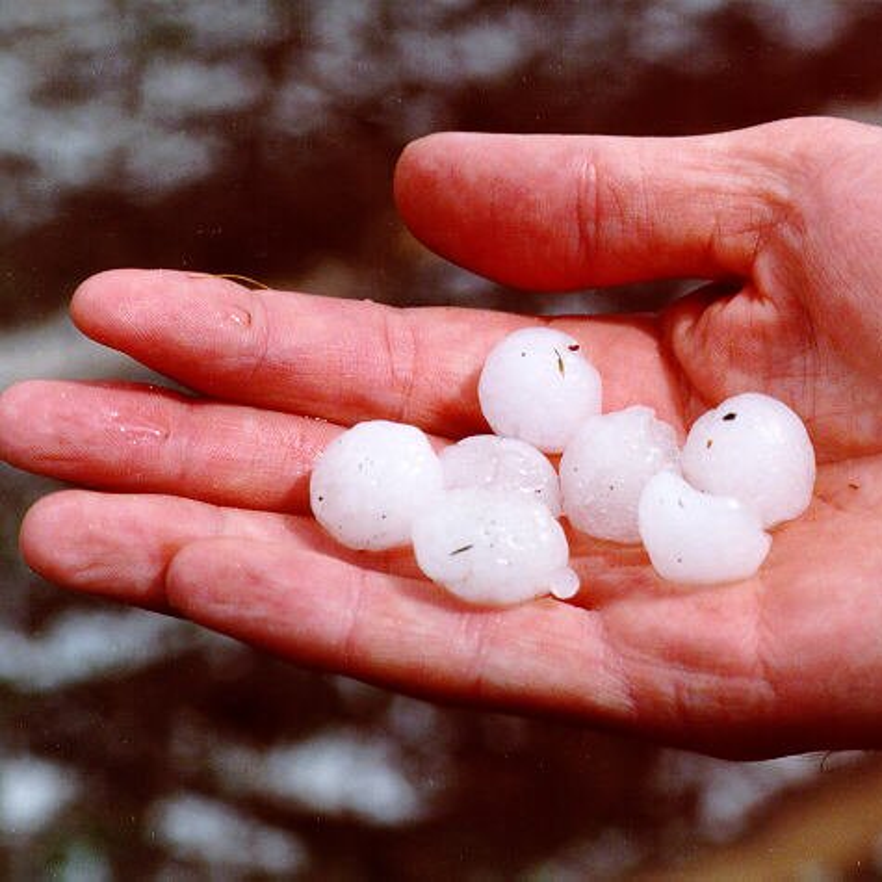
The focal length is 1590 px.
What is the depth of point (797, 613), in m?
0.193
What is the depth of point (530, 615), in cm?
19.7
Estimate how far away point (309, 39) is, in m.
0.295
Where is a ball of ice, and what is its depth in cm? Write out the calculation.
Location: (492, 546)
Edge pixels: (413, 528), (574, 574)
Apparent size = √((574 − 413)² + (574 − 528)²) = 167 px
Actual size ≈ 2.1 cm
Depth = focal length × actual size ÷ apparent size = 1590 × 2.1 ÷ 167 = 20.0 cm
